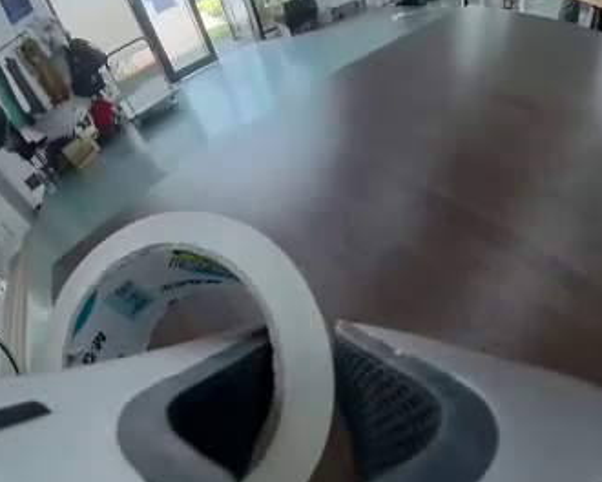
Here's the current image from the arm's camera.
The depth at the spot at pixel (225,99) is two hundred seventy-one centimetres.
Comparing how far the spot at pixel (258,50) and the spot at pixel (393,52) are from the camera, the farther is the spot at pixel (258,50).
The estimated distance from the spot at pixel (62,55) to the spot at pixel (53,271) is three hundred fifty centimetres.
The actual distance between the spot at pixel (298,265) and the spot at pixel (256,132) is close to twenty-four centimetres.
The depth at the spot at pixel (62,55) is two hundred four centimetres.
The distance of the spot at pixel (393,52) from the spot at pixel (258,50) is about four hundred five centimetres.
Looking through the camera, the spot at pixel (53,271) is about thirty-two centimetres away.
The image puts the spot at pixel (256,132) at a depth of thirty-eight centimetres.
